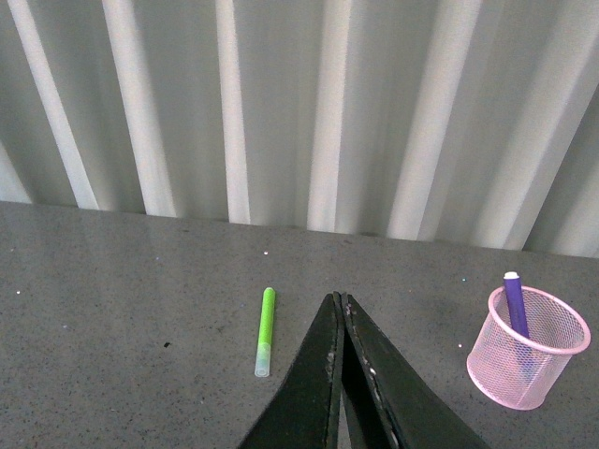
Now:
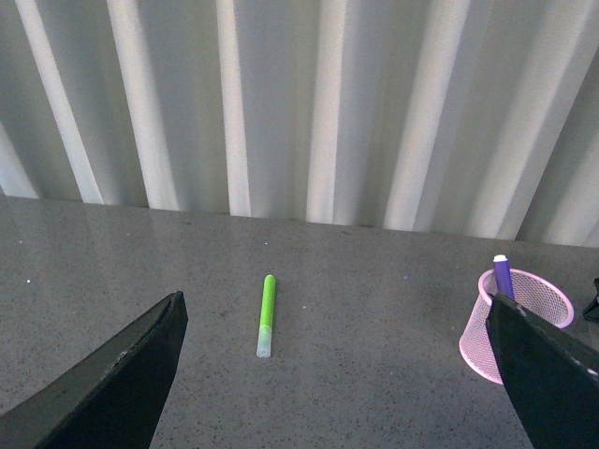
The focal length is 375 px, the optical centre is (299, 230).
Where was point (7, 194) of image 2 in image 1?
[1, 198]
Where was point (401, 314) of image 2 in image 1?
[405, 330]
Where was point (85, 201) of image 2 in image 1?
[80, 207]
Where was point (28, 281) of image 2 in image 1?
[18, 292]
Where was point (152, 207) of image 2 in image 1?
[148, 213]
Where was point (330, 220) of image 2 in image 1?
[332, 228]
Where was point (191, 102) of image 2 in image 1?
[189, 106]
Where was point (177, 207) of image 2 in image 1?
[174, 213]
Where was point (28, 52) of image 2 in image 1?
[20, 53]
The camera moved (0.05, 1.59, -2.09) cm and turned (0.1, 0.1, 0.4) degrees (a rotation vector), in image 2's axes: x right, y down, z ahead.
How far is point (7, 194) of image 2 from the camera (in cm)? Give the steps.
Match in image 1: (1, 198)
Lens distortion: small
With the camera's turn undone = (1, 198) rotated by (-0.1, -0.1, -0.4) degrees = (0, 201)
Shift in x = 0 - 7 = -7 px, too small to triangulate
Estimated depth ≈ 73.5 cm
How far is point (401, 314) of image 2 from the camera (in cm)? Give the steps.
Match in image 1: (405, 330)
Lens distortion: small
With the camera's turn undone = (405, 330) rotated by (-0.1, -0.1, -0.4) degrees = (405, 330)
Shift in y = 330 - 314 = 16 px
Pixels from centre = 330 - 230 = 100 px
Depth = (focal length * move down - pixels from centre * move ahead) / shift = (375 * 1.59 - 100 * (-2.09)) / 16 = (596.25 - (-209)) / 16 = 805.25 / 16 = 50.3 cm
